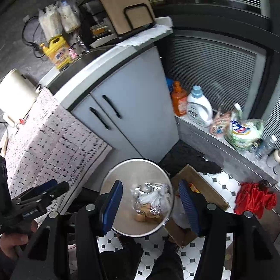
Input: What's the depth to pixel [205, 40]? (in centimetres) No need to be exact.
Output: 38 centimetres
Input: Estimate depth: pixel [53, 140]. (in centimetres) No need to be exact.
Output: 36 centimetres
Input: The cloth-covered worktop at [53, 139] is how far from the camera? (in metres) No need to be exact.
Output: 0.36 metres
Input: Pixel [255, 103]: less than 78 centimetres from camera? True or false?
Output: True
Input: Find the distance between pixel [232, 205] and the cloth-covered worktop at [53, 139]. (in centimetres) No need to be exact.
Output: 113 centimetres
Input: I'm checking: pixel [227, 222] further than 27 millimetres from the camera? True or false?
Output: True
